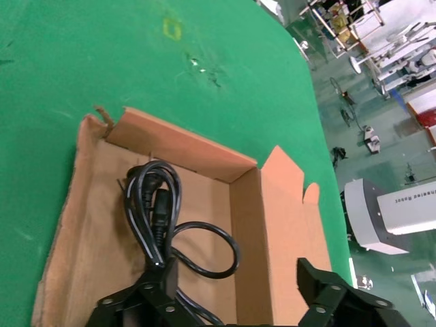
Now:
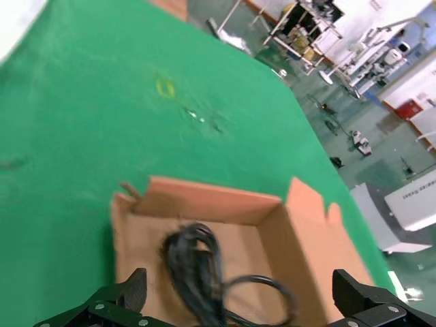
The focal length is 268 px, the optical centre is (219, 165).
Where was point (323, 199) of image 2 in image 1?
[304, 176]
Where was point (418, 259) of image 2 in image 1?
[393, 262]
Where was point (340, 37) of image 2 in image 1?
[382, 24]
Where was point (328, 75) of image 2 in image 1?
[358, 63]
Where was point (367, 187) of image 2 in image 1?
[363, 183]
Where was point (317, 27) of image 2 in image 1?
[360, 8]
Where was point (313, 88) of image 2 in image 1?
[339, 74]
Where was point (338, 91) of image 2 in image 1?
[364, 82]
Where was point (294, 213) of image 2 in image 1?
[267, 179]
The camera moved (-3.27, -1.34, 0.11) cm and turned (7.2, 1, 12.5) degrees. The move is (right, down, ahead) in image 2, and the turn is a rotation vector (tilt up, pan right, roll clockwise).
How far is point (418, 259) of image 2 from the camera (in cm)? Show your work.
In image 1: (393, 262)
Lens distortion: small
Without the rotation = (393, 262) rotated by (-7.2, -1, -12.5) degrees = (415, 258)
Shift in x = 415 - 418 = -3 px, too small to triangulate
Depth by eye ≈ 256.8 cm
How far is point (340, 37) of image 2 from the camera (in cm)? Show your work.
In image 1: (382, 24)
Lens distortion: small
Without the rotation = (382, 24) rotated by (-7.2, -1, -12.5) degrees = (338, 37)
Shift in x = 338 - 340 = -2 px, too small to triangulate
Depth by eye ≈ 430.3 cm
